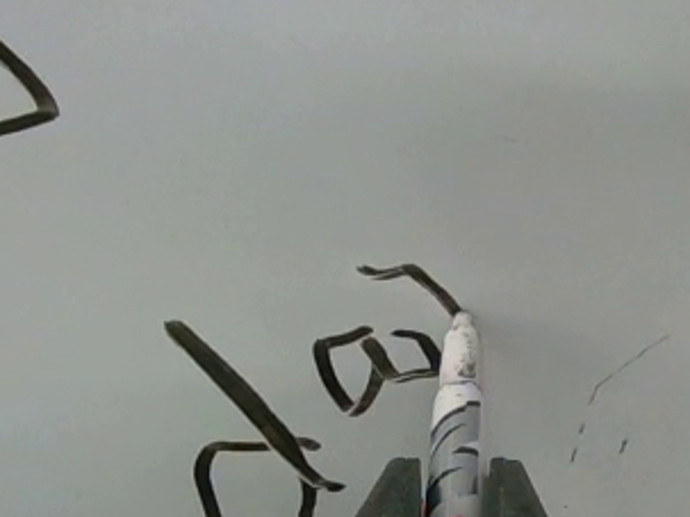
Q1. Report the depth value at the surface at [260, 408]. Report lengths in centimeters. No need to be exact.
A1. 19 centimetres

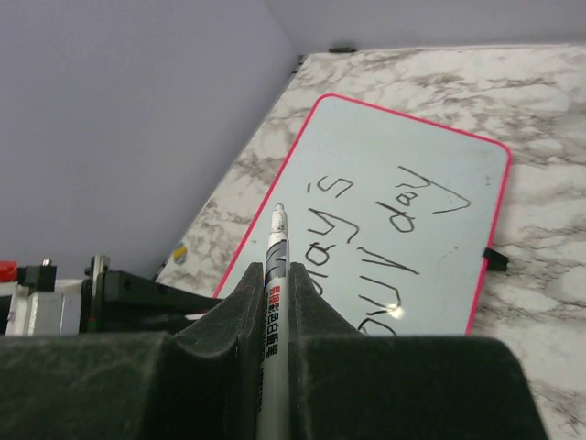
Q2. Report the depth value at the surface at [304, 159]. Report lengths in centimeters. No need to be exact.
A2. 53 centimetres

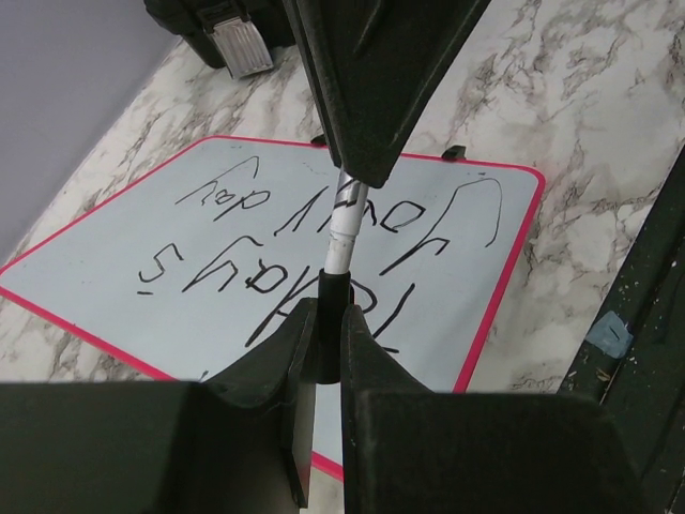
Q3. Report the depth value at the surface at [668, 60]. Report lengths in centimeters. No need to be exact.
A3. 41 centimetres

